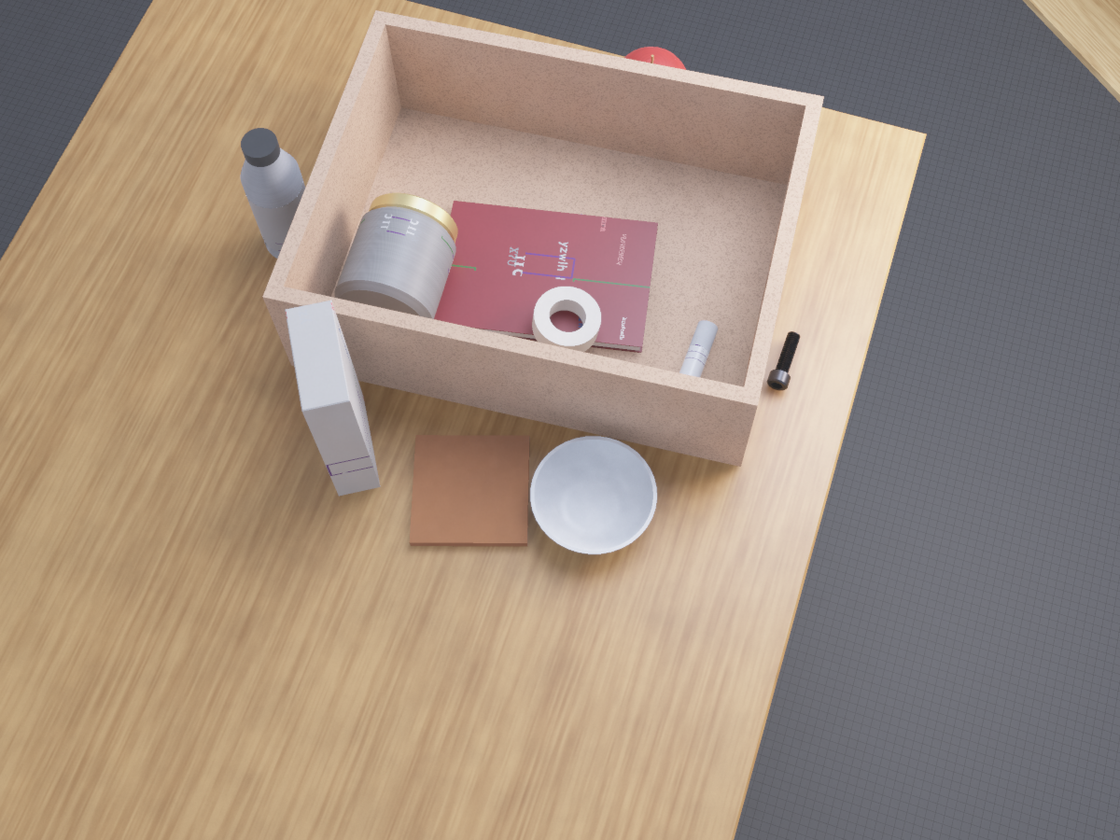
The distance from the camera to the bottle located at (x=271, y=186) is 1.14 metres.
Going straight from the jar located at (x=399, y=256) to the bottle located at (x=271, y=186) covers 0.12 metres.
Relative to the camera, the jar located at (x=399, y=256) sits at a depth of 1.14 metres.
